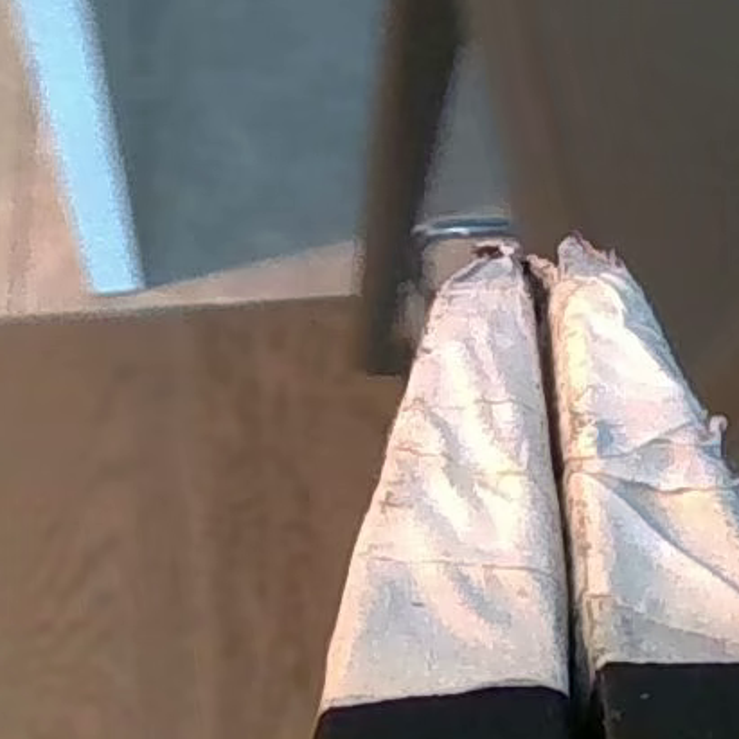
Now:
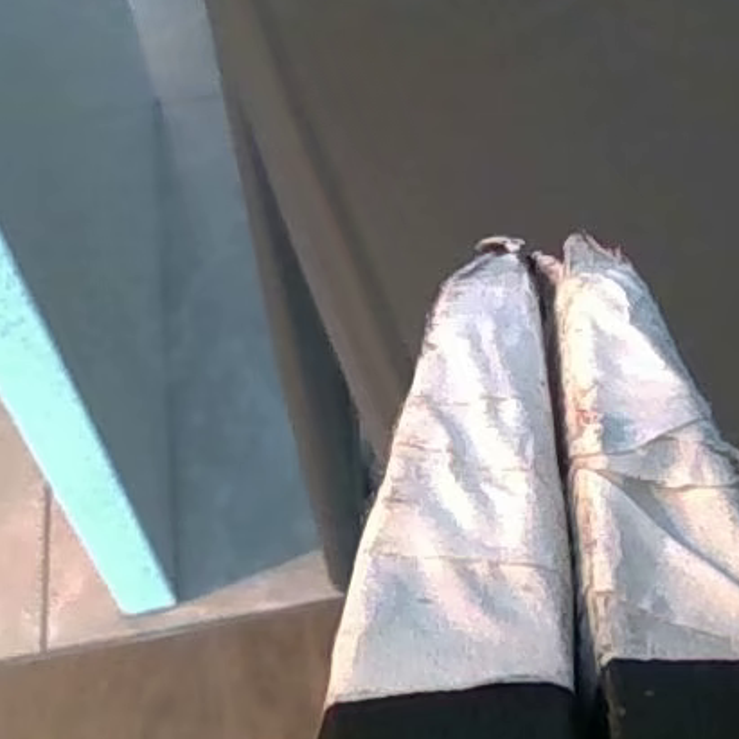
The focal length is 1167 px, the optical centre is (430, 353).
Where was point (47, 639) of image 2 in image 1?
[21, 306]
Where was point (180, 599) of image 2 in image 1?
[146, 285]
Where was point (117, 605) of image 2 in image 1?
[87, 284]
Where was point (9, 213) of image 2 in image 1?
out of view
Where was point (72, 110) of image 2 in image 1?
out of view
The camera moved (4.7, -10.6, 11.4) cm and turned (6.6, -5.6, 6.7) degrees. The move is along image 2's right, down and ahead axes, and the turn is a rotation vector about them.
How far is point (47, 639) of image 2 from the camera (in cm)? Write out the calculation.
Same point in image 1: (21, 306)
Lens distortion: small
Corrected for the turn = (21, 306) rotated by (-6.6, 5.6, -6.7) degrees = (149, 480)
Shift in y = 480 − 639 = -159 px
Pixels from centre = 480 − 353 = 127 px
Depth = (focal length × move down − pixels from centre × move ahead) ÷ shift = (1167 × (-10.6) − 127 × 11.4) ÷ (-159) = (-12370.2 − 1447.8) ÷ (-159) = -13818 ÷ (-159) = 86.9 cm
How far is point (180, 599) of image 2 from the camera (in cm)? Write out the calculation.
Same point in image 1: (146, 285)
Lens distortion: small
Corrected for the turn = (146, 285) rotated by (-6.6, 5.6, -6.7) degrees = (266, 446)
Shift in y = 446 − 599 = -153 px
Pixels from centre = 446 − 353 = 93 px
Depth = (focal length × move down − pixels from centre × move ahead) ÷ shift = (1167 × (-10.6) − 93 × 11.4) ÷ (-153) = (-12370.2 − 1060.2) ÷ (-153) = -13430.4 ÷ (-153) = 87.8 cm
